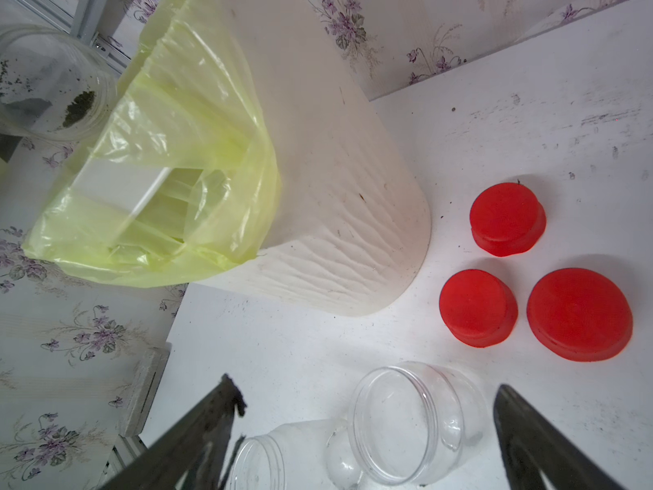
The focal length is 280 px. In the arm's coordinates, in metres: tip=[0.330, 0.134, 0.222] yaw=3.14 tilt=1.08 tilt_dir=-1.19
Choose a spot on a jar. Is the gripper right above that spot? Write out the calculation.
Jar: pixel (41, 84)
Where the gripper would land: (496, 402)
Offset right in the picture ≈ -0.215 m
Offset up in the picture ≈ 0.196 m
Picture right, in the arm's axes = (cos(yaw), sin(yaw)) = (cos(3.14), sin(3.14)) = (-1.000, 0.002)
Picture up, in the arm's axes = (-sin(yaw), cos(yaw)) = (-0.002, -1.000)
Move = offset right × picture right + offset up × picture up = -0.215 × (-1.000, 0.002) + 0.196 × (-0.002, -1.000) = (0.215, -0.196) m
Goal = tip + move = (0.330, 0.134) + (0.215, -0.196) = (0.545, -0.062) m
Length of the move = √(0.215² + (-0.196)²) = 0.291 m
Lined up (within 0.02 m)? 0.291 ≥ 0.02, so no
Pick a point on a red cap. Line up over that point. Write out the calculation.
Red cap: pixel (580, 319)
Where the gripper would land: (496, 402)
Offset right in the picture ≈ 0.079 m
Offset up in the picture ≈ 0.054 m
Picture right, in the arm's axes = (cos(yaw), sin(yaw)) = (cos(3.14), sin(3.14)) = (-1.000, 0.002)
Picture up, in the arm's axes = (-sin(yaw), cos(yaw)) = (-0.002, -1.000)
Move = offset right × picture right + offset up × picture up = 0.079 × (-1.000, 0.002) + 0.054 × (-0.002, -1.000) = (-0.079, -0.054) m
Goal = tip + move = (0.330, 0.134) + (-0.079, -0.054) = (0.251, 0.080) m
Length of the move = √((-0.079)² + (-0.054)²) = 0.096 m
Lined up to begin with (within 0.02 m)? 0.096 ≥ 0.02, so no
